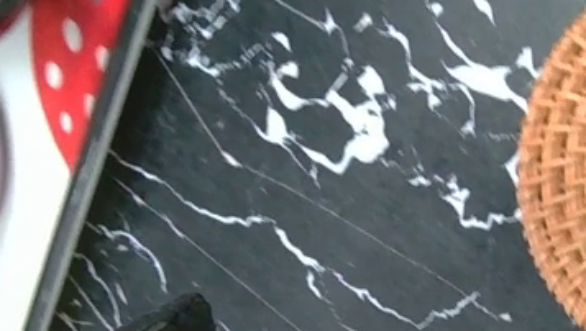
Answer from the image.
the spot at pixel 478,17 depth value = 7in
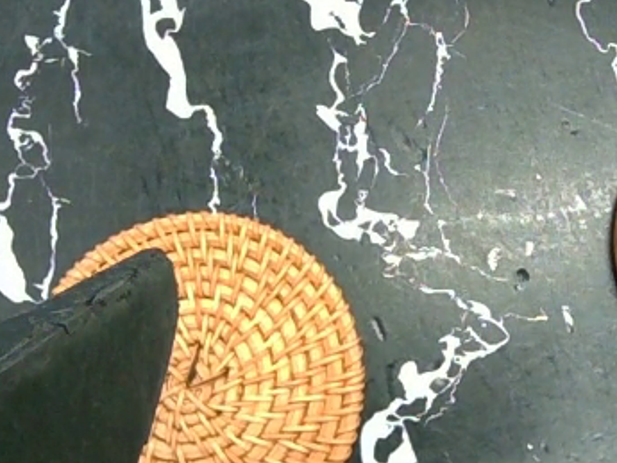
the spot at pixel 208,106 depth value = 10in
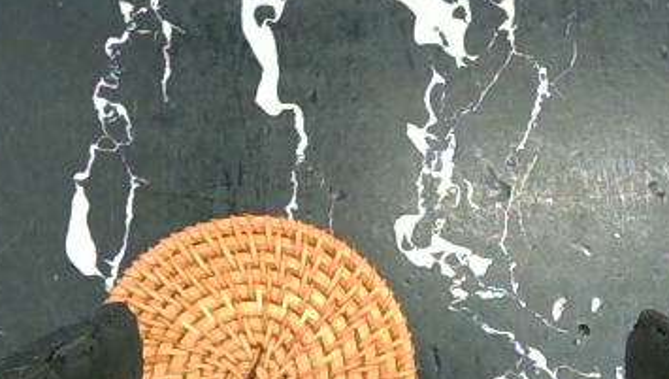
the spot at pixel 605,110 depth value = 10in
